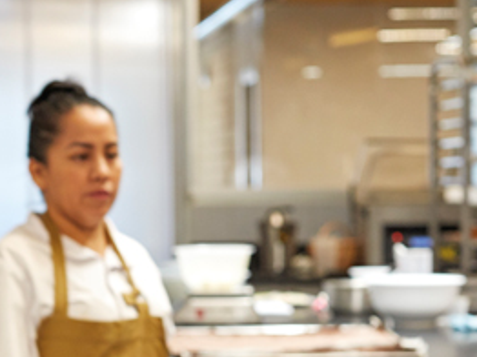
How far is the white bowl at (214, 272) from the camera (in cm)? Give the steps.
Edges: (173, 250), (255, 250)
Real span ~ 28.1 cm
Apparent span = 255 - 173 = 82 px
Focal length ~ 1120 px
Depth = focal length * real span / apparent span = 1120 * 28.1 / 82 = 383.8 cm
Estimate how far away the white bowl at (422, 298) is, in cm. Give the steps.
Edges: (367, 285), (464, 285)
Real span ~ 31.5 cm
Apparent span = 464 - 367 = 97 px
Depth = focal length * real span / apparent span = 1120 * 31.5 / 97 = 363.7 cm
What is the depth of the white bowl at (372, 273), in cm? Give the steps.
Edges: (348, 272), (391, 271)
Real span ~ 16.6 cm
Apparent span = sqrt((391 - 348)**2 + (272 - 271)**2) = 43 px
Depth = focal length * real span / apparent span = 1120 * 16.6 / 43 = 432.4 cm
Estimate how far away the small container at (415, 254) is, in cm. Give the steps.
Edges: (392, 254), (433, 254)
Real span ~ 14.6 cm
Apparent span = 433 - 392 = 41 px
Depth = focal length * real span / apparent span = 1120 * 14.6 / 41 = 398.8 cm
